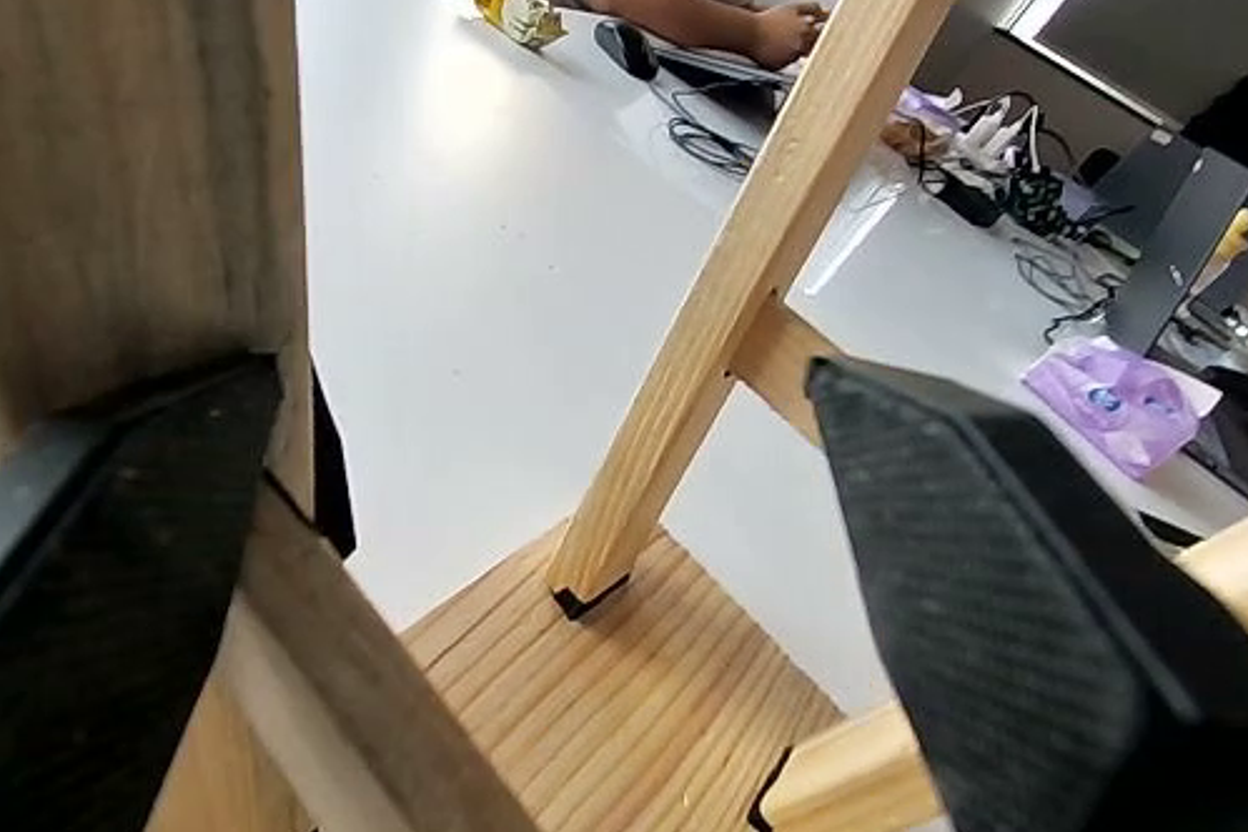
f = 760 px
**For someone standing across from the camera and looking straight back at it, is the yellow wrapper to the right or left of the purple tissue pack?
A: left
B: right**
B: right

**Does a rightward nudge carry the purple tissue pack toward the centre or away from the centre of the image?
A: toward the centre
B: away from the centre**
B: away from the centre

**If you pan a magnifier upward starting at the photo's bottom edge, which of the yellow wrapper or the purple tissue pack does it pass over first?
A: the purple tissue pack
B: the yellow wrapper**
A: the purple tissue pack

